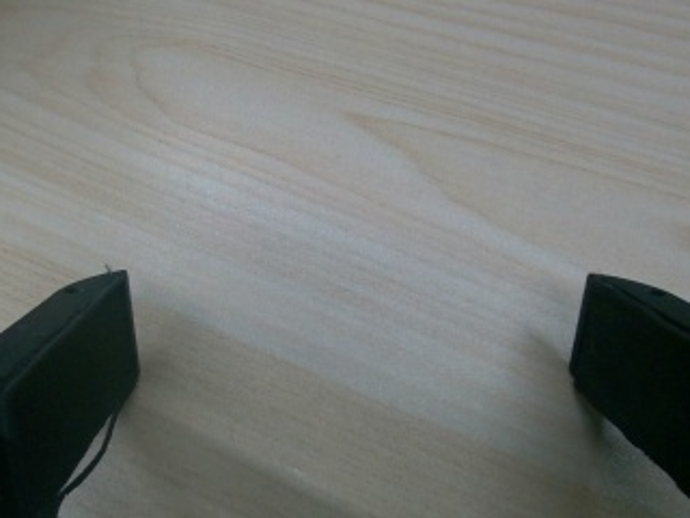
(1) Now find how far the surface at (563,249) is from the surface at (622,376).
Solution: Measured point to point, the surface at (622,376) and the surface at (563,249) are 43 millimeters apart.
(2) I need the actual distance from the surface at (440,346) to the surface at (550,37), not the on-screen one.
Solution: The surface at (440,346) and the surface at (550,37) are 110 millimeters apart.
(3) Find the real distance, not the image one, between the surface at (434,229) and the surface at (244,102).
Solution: Taking depth into account, the surface at (434,229) and the surface at (244,102) are 65 millimeters apart.
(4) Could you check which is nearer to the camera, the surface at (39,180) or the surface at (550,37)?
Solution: Between the surface at (550,37) and the surface at (39,180), the nearer to the camera turns out to be the surface at (39,180).
